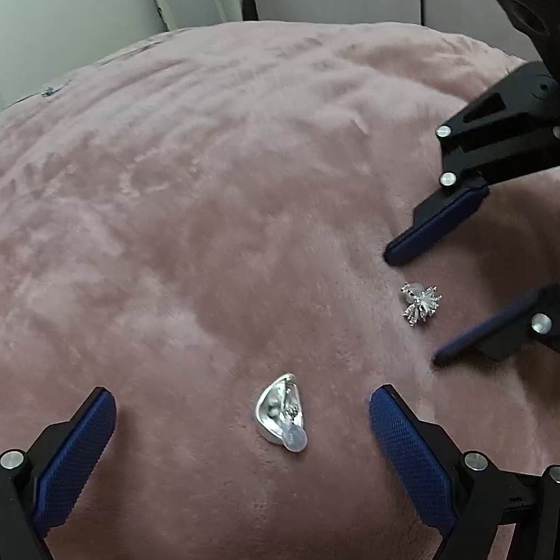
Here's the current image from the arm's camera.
Q1. Would a small pan to the right move the spiky silver earring at pixel (420,303) closer to the edge of the picture?
A1. No

Q2. If the robot finishes with the smooth shell-shaped silver earring at pixel (281,418) and moves on to the spiky silver earring at pixel (420,303), is its sideways motion in the image to the right or left?
A2. Right

Q3. If the picture were flipped upside down, would the spiky silver earring at pixel (420,303) be below the smooth shell-shaped silver earring at pixel (281,418)?
A3. Yes

